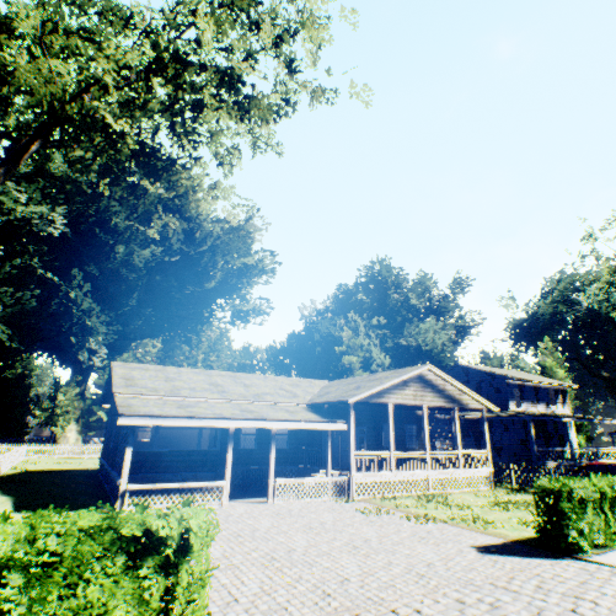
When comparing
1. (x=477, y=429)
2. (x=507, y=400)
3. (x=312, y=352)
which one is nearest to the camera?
(x=477, y=429)

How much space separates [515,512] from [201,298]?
45038mm

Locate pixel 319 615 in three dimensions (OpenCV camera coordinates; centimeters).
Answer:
(20, 529, 700)

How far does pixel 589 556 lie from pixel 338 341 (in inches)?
1785

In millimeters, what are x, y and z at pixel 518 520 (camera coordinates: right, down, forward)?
(7699, 7753, 14641)

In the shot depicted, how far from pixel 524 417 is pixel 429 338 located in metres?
21.1

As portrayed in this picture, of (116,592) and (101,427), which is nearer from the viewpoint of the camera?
(116,592)

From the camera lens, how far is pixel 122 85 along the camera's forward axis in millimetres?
9222

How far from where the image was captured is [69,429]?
43.9 meters

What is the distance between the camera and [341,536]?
12.2 metres

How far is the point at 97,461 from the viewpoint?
118 feet

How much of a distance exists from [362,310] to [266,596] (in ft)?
171

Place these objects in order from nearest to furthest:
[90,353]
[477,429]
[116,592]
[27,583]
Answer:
1. [27,583]
2. [116,592]
3. [477,429]
4. [90,353]

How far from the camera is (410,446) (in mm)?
29592

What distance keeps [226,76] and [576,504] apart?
15.5 m

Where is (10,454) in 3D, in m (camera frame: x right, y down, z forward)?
(-20.17, 9.89, 27.30)

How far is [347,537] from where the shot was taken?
12074mm

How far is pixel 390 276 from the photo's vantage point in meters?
62.3

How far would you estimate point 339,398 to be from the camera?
794 inches

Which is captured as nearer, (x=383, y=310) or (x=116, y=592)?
(x=116, y=592)

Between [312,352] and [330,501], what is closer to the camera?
[330,501]

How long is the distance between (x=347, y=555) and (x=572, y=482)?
6396mm

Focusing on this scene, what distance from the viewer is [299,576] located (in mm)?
8878
